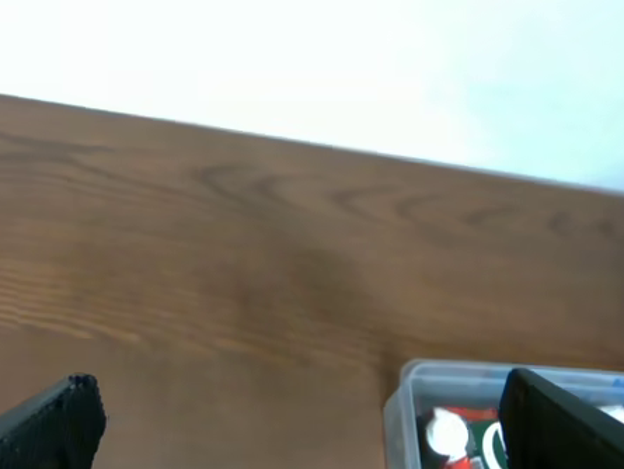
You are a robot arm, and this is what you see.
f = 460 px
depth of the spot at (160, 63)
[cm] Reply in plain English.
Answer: In camera coordinates, the spot at (160, 63) has a depth of 59.7 cm.
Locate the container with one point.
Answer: (471, 379)
